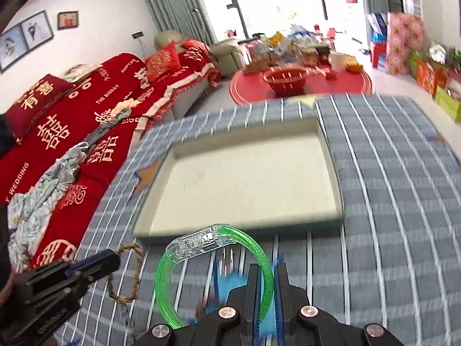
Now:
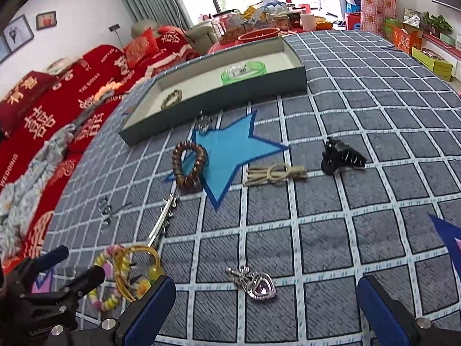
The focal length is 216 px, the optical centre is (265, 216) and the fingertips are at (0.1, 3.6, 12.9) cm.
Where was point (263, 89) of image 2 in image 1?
[294, 230]
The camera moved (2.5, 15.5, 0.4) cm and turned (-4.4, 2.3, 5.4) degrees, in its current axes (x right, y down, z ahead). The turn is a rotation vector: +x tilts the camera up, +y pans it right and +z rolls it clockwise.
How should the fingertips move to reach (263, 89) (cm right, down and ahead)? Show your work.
Same point in image 1: (294, 230)
Lens distortion: too large to triangulate
Estimated depth ≈ 24.1 cm
Right of the camera ≈ -0.2 cm
Down from the camera ≈ -16.1 cm
Offset = (right, down, depth) − fingertips = (-0.2, -16.1, 24.1) − (0.1, 3.6, 12.9) = (-0.3, -19.7, 11.2) cm
Between the fingers? no
